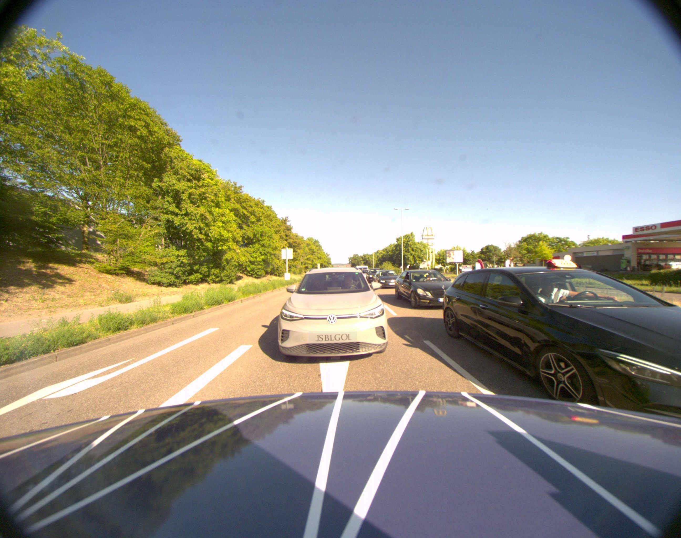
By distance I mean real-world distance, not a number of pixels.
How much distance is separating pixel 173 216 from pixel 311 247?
6411 centimetres

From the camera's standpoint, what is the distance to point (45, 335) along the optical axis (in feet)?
18.9

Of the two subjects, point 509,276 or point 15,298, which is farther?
point 15,298

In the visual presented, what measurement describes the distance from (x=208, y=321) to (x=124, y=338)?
273 centimetres

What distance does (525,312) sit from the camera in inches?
181

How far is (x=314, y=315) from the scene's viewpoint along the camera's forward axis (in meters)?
3.87

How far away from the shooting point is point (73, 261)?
42.6ft

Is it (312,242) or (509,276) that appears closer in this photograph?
(509,276)

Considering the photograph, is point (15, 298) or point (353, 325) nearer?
point (353, 325)

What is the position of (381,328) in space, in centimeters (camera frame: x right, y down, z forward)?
(63, 90, 380)

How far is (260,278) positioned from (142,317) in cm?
2476

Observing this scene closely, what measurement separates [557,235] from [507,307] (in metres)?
80.2

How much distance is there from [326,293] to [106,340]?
5508 millimetres

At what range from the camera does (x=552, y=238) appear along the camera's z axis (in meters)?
61.5

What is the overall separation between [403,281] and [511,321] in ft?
27.1

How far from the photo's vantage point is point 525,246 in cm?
6304

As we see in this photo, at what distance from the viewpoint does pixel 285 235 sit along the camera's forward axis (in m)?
45.3

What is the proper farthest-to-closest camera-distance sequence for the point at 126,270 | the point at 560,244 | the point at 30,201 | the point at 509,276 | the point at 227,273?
1. the point at 560,244
2. the point at 227,273
3. the point at 126,270
4. the point at 30,201
5. the point at 509,276

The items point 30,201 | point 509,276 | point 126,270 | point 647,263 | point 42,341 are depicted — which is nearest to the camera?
point 509,276

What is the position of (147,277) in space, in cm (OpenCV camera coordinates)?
(-1130, 36, 1394)

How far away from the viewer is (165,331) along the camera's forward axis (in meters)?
7.30

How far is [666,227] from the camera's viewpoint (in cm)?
2565

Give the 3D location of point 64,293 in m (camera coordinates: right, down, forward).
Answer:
(-11.48, 0.89, 9.89)
